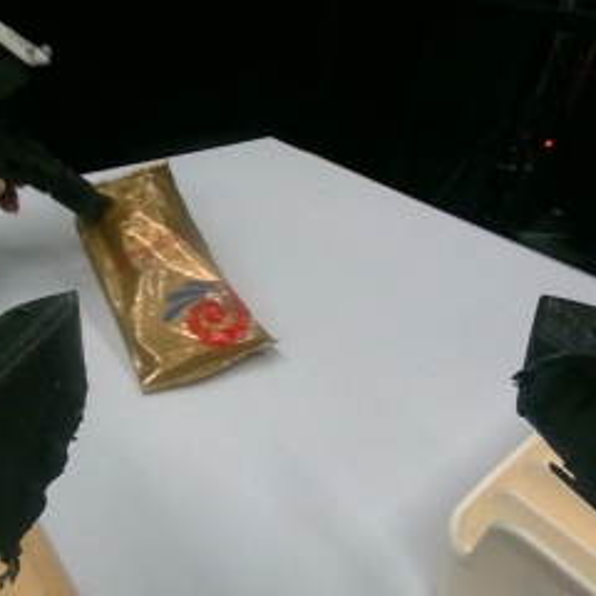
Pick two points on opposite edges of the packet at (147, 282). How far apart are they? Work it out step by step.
Real size ≈ 8.2 cm
Edge pixels: (110, 301), (210, 251)
Apparent size = √((210 - 110)² + (301 - 251)²) = 112 px
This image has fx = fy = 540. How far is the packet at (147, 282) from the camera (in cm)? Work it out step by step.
Depth = focal length · real size / apparent size = 540 · 8.2 / 112 = 39.5 cm
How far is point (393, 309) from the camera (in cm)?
43.2
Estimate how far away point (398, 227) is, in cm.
56.0
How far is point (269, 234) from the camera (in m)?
0.528
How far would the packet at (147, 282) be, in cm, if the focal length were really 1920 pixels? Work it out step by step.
Depth = focal length · real size / apparent size = 1920 · 8.2 / 112 = 140.6 cm
